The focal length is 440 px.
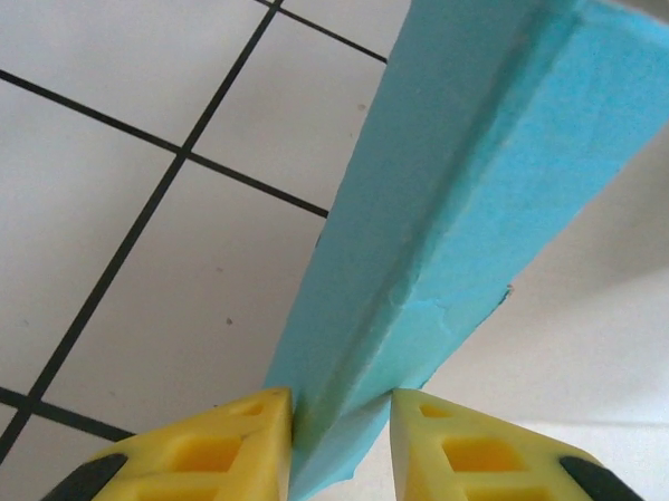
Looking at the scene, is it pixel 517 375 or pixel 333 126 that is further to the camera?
pixel 333 126

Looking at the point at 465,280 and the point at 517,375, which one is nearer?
the point at 465,280

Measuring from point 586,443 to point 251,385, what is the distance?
5.27 inches

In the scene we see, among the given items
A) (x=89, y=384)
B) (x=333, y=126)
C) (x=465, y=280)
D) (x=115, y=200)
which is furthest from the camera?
(x=333, y=126)

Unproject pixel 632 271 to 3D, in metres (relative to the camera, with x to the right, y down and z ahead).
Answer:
(0.148, 0.011, 0.217)

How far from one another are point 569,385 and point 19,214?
0.711ft

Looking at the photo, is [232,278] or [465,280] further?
[232,278]

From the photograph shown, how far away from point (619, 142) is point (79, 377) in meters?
0.148

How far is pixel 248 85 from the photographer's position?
19.6cm

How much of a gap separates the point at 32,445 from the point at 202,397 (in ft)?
0.155

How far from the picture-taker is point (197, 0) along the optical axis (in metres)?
0.207

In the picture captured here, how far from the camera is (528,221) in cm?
6.1

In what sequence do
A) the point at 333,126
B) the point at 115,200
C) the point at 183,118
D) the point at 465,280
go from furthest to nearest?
the point at 333,126, the point at 183,118, the point at 115,200, the point at 465,280

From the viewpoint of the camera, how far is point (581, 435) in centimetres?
17.4

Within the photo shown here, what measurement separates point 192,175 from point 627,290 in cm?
20.6

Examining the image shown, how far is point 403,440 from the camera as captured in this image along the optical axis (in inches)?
3.11

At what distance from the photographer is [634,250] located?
0.223 m

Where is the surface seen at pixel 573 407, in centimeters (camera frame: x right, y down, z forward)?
(9.7, 6.4, 17.8)

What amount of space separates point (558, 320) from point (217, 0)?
21.8 cm

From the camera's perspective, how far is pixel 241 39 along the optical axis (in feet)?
0.674

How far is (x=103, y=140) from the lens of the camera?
166 millimetres

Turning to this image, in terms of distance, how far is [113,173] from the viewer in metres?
0.162

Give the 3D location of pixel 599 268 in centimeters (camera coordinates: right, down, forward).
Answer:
(12.8, 0.9, 21.1)
